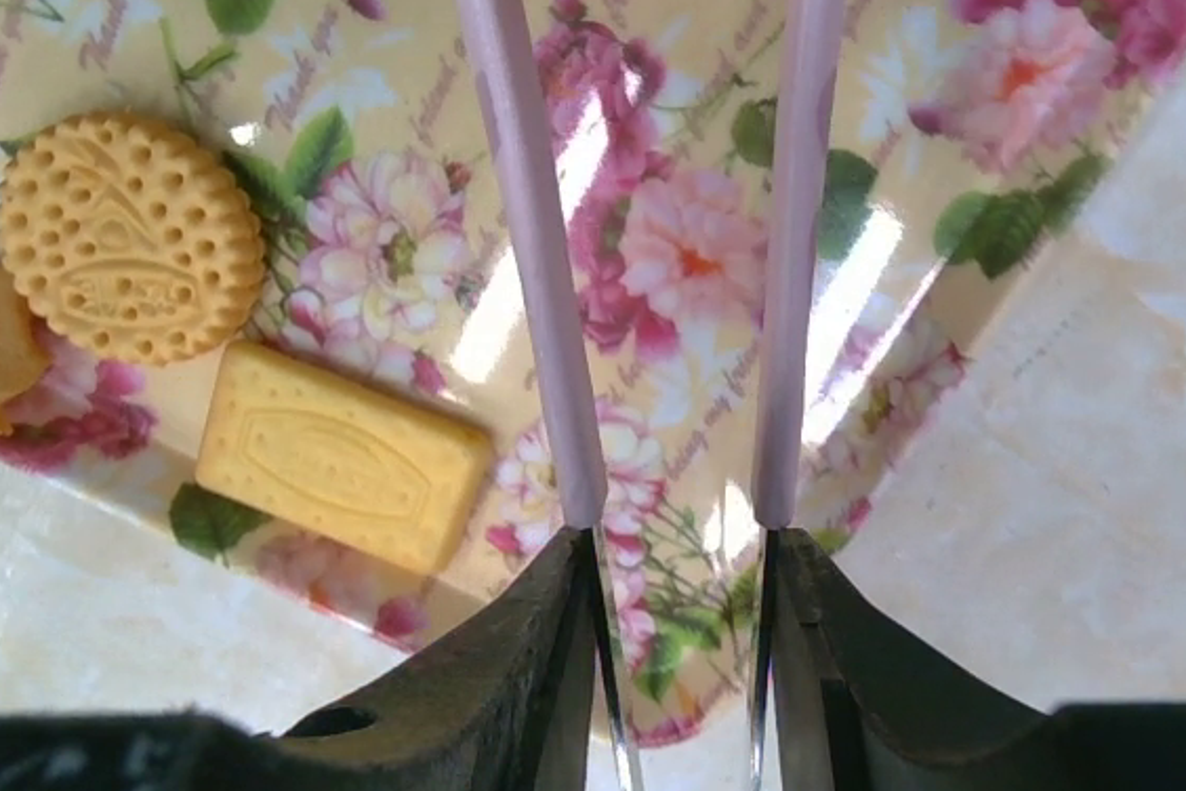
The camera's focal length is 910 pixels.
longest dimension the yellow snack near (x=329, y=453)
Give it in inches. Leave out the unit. 2.2
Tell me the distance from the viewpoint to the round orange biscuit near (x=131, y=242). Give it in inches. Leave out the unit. 6.7
